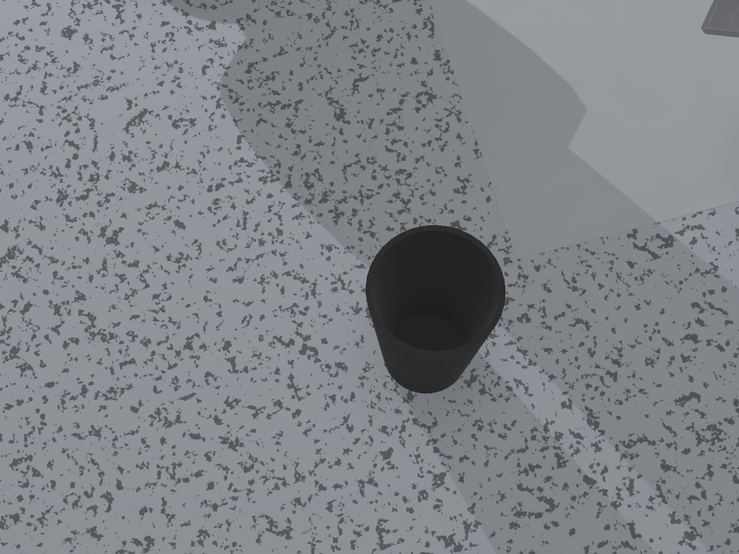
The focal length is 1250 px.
nearer to lens (the point at <442, 18> / the point at <457, 373>) ... point at <457, 373>
the point at <442, 234> → the cup at <433, 304> length (inches) ... 3.3
depth to the cup at <433, 304> (inches) ... 28.0
estimated depth of the point at <394, 288> (inches) ... 26.6
estimated depth of the point at <344, 218> (inches) ... 29.6
Distance (the point at <457, 373>, the point at <350, 257>) (inches) ... 4.3
the point at <350, 257> distance to camera (inches) ... 29.2
the point at <324, 250> camera depth (inches) ... 29.3
